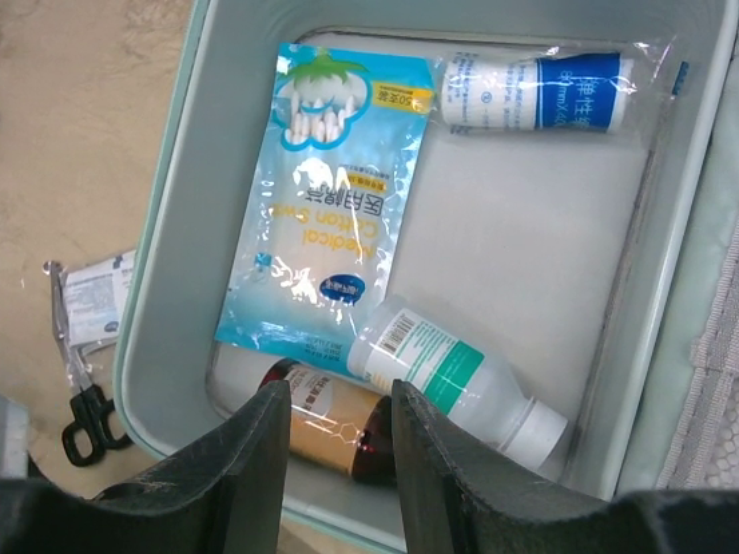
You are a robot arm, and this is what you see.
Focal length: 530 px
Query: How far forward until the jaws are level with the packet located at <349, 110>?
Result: The packet located at <349, 110>: 19.2 cm.
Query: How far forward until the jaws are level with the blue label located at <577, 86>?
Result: The blue label located at <577, 86>: 14.8 cm.
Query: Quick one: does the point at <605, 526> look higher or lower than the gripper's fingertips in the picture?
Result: The point at <605, 526> is lower in the picture.
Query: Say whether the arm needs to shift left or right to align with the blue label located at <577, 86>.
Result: Right!
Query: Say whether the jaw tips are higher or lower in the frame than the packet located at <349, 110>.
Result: In the frame, the jaw tips appear lower than the packet located at <349, 110>.
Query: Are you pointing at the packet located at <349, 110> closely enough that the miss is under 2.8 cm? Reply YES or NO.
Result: YES
